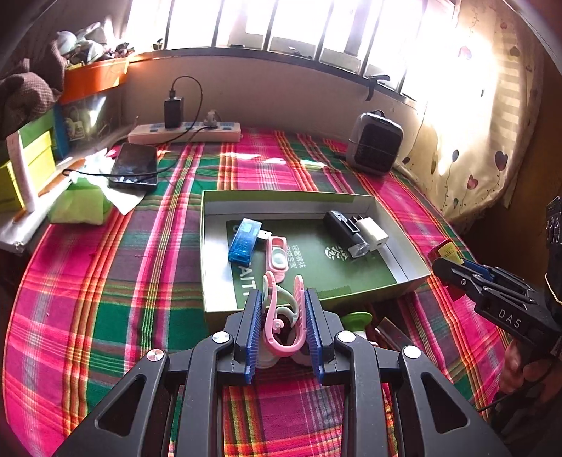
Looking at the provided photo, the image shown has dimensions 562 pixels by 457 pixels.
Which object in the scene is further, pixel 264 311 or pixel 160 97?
pixel 160 97

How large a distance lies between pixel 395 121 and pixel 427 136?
0.120m

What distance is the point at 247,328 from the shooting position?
3.16 inches

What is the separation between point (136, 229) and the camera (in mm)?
214

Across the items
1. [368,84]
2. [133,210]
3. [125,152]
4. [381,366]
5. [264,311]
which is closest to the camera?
[381,366]

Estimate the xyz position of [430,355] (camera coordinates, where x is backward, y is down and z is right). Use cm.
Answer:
(-16.4, 13.3, 16.1)

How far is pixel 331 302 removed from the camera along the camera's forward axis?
165 millimetres

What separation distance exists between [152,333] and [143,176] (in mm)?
218

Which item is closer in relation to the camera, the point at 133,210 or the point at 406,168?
the point at 133,210

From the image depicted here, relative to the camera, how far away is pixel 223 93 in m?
0.485

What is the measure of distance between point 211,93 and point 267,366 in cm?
60.1

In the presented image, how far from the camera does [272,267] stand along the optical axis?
0.190 meters

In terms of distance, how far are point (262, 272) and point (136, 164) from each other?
0.263 metres

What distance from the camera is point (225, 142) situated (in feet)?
1.409

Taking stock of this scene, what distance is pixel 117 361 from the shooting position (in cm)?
11.1

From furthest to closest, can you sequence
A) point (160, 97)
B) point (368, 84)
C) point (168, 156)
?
point (368, 84), point (160, 97), point (168, 156)

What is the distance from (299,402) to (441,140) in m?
0.749

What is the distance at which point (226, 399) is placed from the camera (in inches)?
4.63

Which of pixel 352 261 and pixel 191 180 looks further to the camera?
pixel 191 180

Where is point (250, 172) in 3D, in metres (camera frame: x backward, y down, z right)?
(-0.347, -0.092, -0.050)

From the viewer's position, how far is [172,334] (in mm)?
145

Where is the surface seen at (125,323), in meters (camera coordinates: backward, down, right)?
(-0.137, 0.079, -0.132)

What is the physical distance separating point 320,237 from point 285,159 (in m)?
0.218
